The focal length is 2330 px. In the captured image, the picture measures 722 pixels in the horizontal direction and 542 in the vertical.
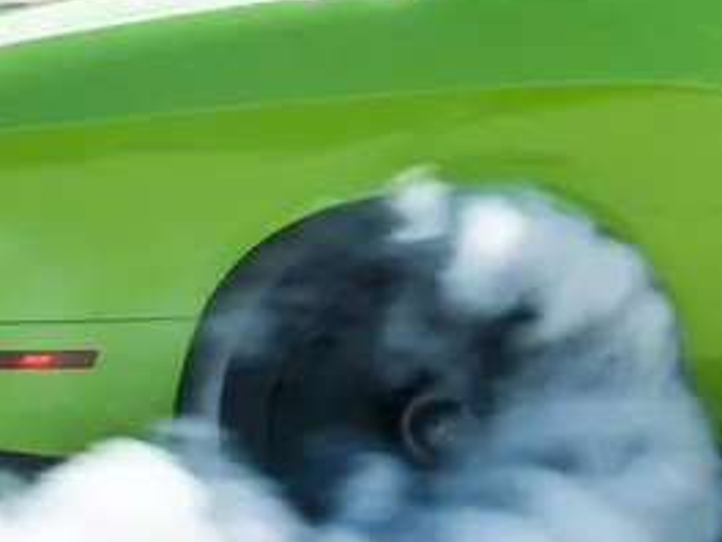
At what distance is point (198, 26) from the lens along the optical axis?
3985 mm

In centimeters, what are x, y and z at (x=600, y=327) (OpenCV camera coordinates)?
(41, 10, 398)

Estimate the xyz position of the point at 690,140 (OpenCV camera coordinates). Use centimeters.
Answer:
(55, -22, 388)

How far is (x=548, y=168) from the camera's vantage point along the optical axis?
390 cm

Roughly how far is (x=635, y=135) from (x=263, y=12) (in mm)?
668

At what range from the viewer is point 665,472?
401 cm

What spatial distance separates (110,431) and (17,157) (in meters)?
0.49

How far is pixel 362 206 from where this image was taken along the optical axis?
154 inches

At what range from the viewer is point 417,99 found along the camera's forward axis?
12.8 ft

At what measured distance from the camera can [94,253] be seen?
3926 mm

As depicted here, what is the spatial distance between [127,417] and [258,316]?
282mm

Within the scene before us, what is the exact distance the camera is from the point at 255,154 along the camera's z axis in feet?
12.8

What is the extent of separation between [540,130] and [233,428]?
2.40 ft

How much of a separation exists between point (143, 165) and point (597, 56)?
0.78 metres

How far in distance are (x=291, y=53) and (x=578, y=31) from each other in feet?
1.59

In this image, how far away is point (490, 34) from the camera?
3.92 m

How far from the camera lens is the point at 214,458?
4.03 meters

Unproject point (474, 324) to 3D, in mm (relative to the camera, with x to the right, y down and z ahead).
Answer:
(196, 92, 4026)
